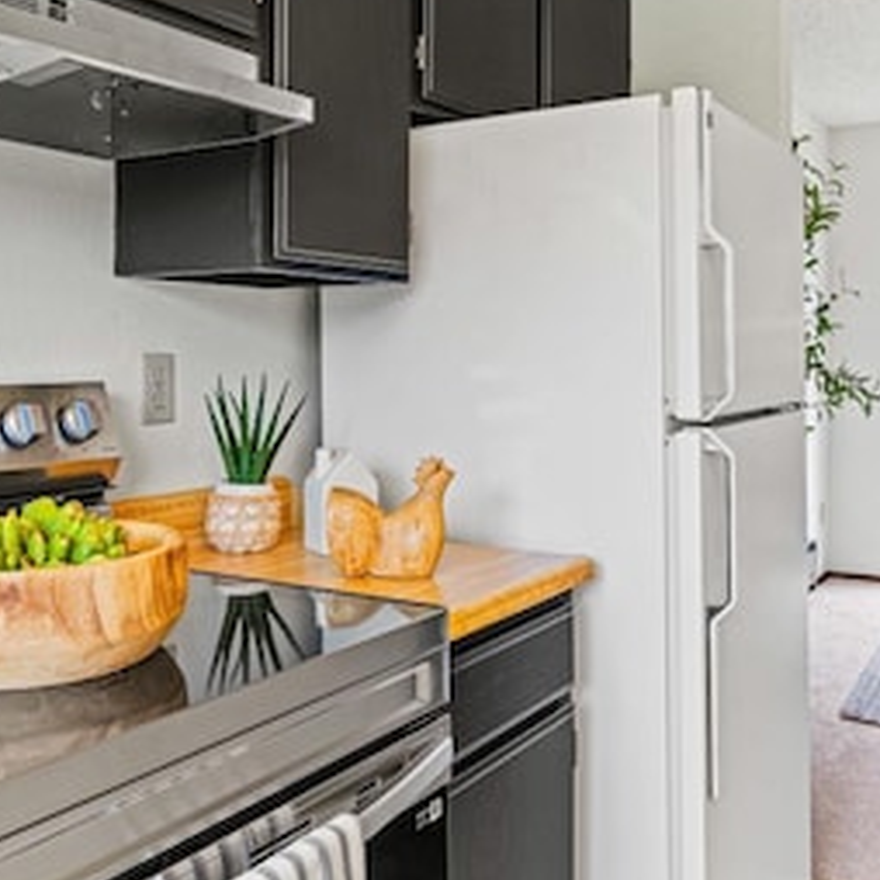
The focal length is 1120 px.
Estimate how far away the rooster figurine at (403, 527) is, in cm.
164.7
